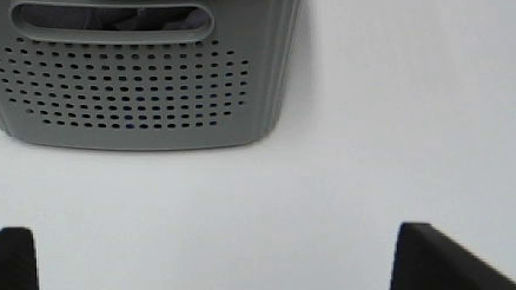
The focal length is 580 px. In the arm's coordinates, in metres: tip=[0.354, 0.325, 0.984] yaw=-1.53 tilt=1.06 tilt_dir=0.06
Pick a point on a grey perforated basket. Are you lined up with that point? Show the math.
Grey perforated basket: pixel (134, 81)
Spot straight below the gripper: below the image
Error right in the image ≈ -0.053 m
Error up in the image ≈ 0.212 m
Image right, in the arm's axes = (cos(yaw), sin(yaw)) = (cos(-1.53), sin(-1.53)) = (0.041, -0.999)
Image up, in the arm's axes = (-sin(yaw), cos(yaw)) = (0.999, 0.041)
Move = error right * image right + error up * image up = -0.053 * (0.041, -0.999) + 0.212 * (0.999, 0.041) = (0.210, 0.062) m
Goal = tip + move = (0.354, 0.325) + (0.210, 0.062) = (0.564, 0.387) m
Length of the move = sqrt(0.210^2 + 0.062^2) = 0.219 m
Lined up (within 0.02 m)? 0.219 >= 0.02, so no
